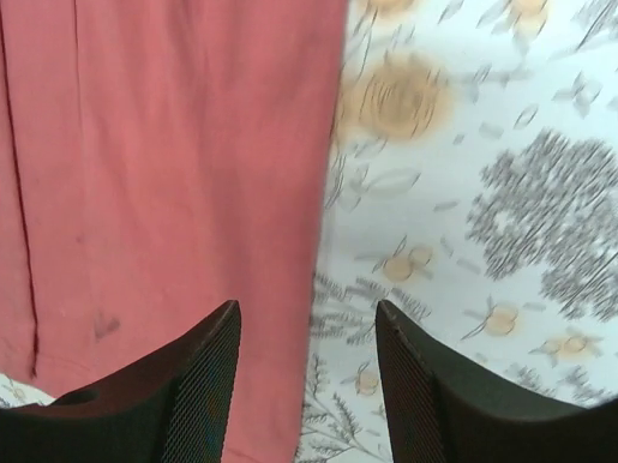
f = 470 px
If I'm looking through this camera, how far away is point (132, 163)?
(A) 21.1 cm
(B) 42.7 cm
(A) 21.1 cm
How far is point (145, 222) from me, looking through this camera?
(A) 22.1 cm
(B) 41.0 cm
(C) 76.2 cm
(A) 22.1 cm
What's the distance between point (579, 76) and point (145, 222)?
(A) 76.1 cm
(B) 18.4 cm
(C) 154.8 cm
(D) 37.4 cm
(B) 18.4 cm
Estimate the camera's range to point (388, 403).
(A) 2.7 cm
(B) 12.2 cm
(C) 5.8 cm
(B) 12.2 cm
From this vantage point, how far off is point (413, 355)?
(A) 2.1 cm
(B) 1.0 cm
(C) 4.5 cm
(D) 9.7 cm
(D) 9.7 cm
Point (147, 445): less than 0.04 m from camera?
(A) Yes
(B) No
(B) No
